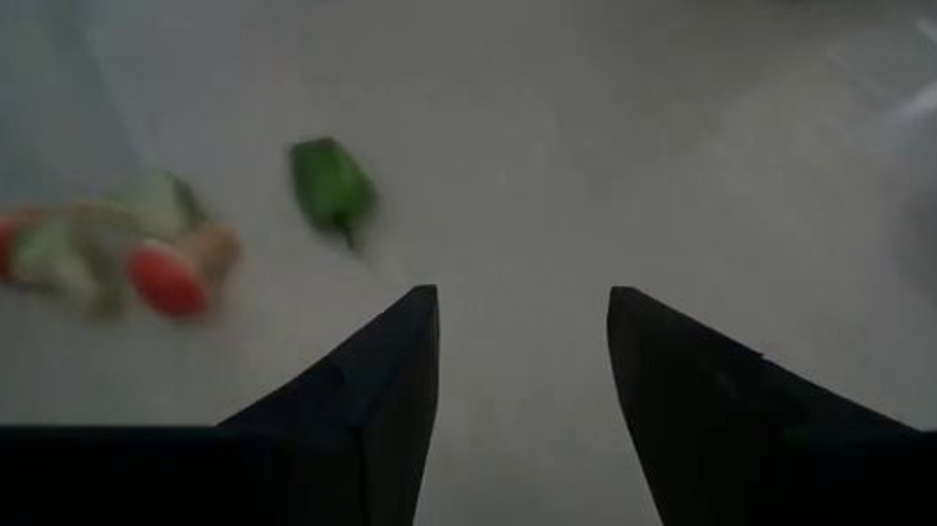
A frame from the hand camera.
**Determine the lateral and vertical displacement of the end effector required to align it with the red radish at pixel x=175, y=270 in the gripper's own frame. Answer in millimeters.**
110 mm left and 30 mm down

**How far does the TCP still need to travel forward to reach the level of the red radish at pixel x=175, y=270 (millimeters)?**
76 mm

